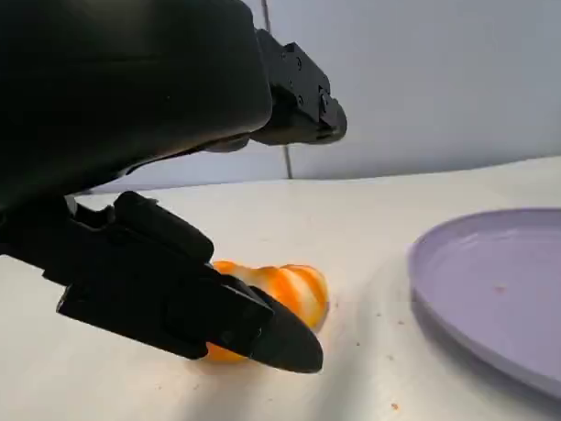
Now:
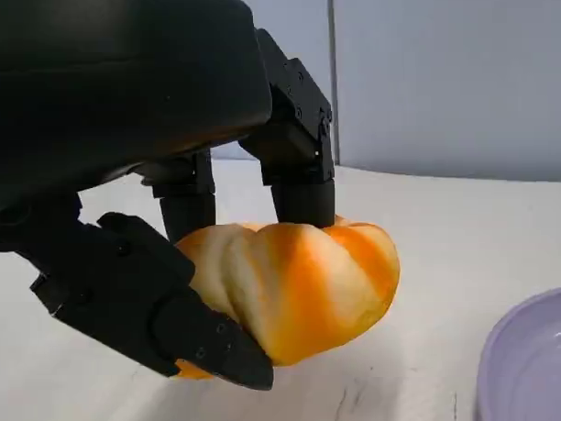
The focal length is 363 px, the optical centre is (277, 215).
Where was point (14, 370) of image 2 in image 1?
[66, 346]
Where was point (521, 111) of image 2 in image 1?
[418, 123]
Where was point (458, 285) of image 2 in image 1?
[393, 241]
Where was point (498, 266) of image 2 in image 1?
[418, 226]
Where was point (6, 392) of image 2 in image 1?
[68, 359]
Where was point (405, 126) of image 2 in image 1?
[338, 142]
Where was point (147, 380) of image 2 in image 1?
hidden
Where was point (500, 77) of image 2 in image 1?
[400, 100]
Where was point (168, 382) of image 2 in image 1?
hidden
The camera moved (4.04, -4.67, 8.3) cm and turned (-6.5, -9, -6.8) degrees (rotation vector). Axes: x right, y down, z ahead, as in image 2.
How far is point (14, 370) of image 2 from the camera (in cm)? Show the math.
Match in image 1: (66, 346)
Lens distortion: small
With the camera's turn undone = (66, 346) rotated by (6.5, 9, 6.8) degrees = (131, 274)
Disparity in x = 131 - 14 = 117 px
Pixels from centre = 131 - 277 = -146 px
Depth = (focal length × move right - pixels from centre × move ahead) / disparity = (363 × 4.04 - (-146) × 8.3) / 117 = (1466.52 - (-1211.8)) / 117 = 2678.32 / 117 = 22.9 cm
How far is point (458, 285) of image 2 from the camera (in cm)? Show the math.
Match in image 1: (393, 241)
Lens distortion: small
With the camera's turn undone = (393, 241) rotated by (6.5, 9, 6.8) degrees = (457, 218)
Disparity in y = 218 - 285 = -67 px
Pixels from centre = 218 - 215 = 3 px
Depth = (focal length × move down - pixels from centre × move ahead) / disparity = (363 × (-4.67) - 3 × 8.3) / (-67) = (-1695.21 - 24.9) / (-67) = -1720.11 / (-67) = 25.7 cm
